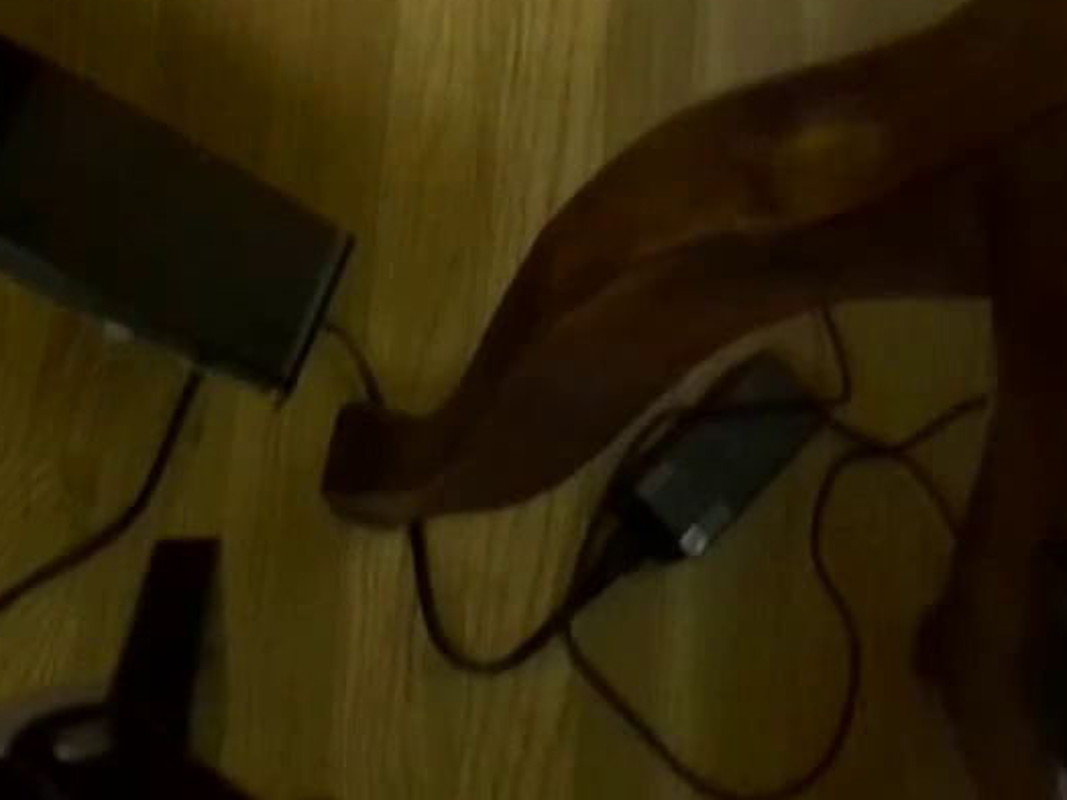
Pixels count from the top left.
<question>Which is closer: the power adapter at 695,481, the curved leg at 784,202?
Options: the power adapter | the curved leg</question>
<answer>the curved leg</answer>
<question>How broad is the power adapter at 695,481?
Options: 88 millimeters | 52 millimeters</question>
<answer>52 millimeters</answer>
